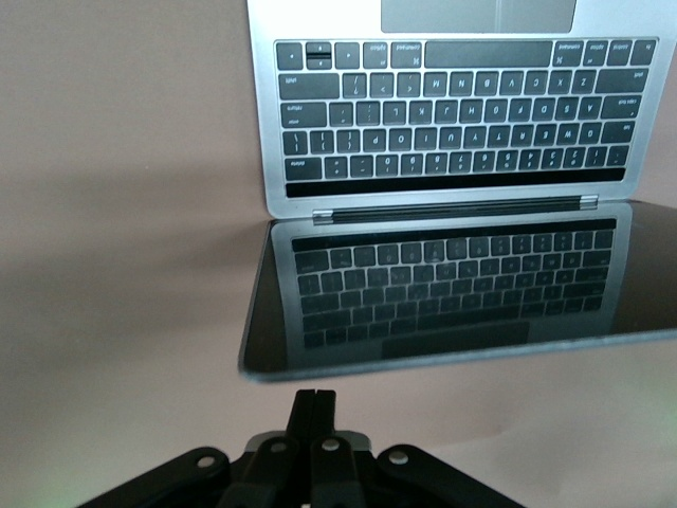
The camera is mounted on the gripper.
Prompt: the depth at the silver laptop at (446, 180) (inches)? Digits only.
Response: 12.3

